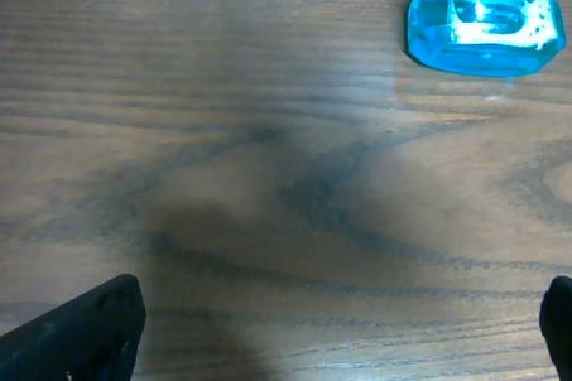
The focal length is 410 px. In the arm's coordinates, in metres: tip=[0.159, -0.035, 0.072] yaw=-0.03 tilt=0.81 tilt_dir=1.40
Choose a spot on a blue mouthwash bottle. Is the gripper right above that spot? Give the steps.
Blue mouthwash bottle: at (485, 3)
Spot straight below the gripper: (308, 300)
Gap right in the image ≈ 0.075 m
Gap up in the image ≈ 0.129 m
Image right, in the arm's axes = (cos(yaw), sin(yaw)) = (cos(-0.03), sin(-0.03)) = (1.000, -0.030)
Image up, in the arm's axes = (-sin(yaw), cos(yaw)) = (0.030, 1.000)
Move = gap right * image right + gap up * image up = 0.075 * (1.000, -0.030) + 0.129 * (0.030, 1.000) = (0.079, 0.127) m
New position = tip + move = (0.159, -0.035) + (0.079, 0.127) = (0.238, 0.092) m
Length of the move = sqrt(0.079^2 + 0.127^2) = 0.150 m
Lined up (within 0.02 m)? 0.150 >= 0.02, so no
